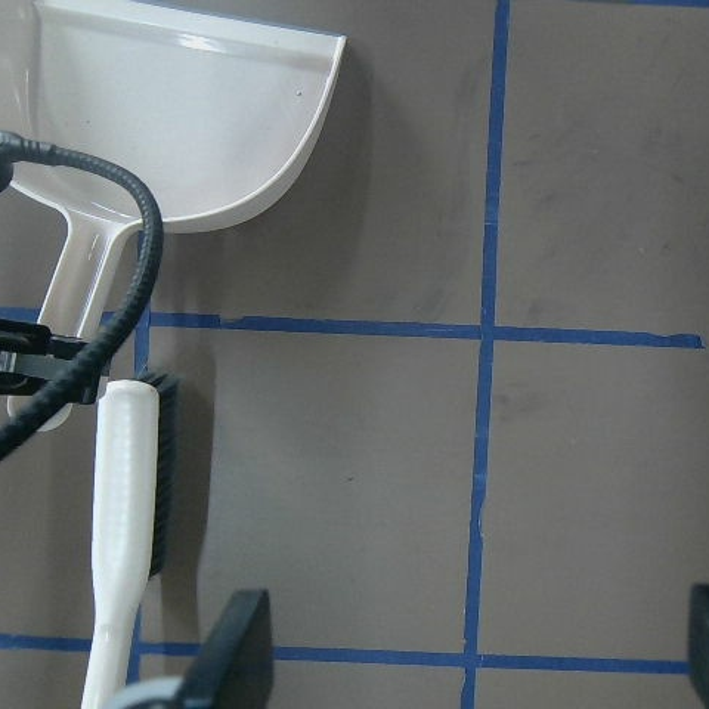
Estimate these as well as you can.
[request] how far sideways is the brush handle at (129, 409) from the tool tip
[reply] 20.0 cm to the left
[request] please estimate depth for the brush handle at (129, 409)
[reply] 43.1 cm
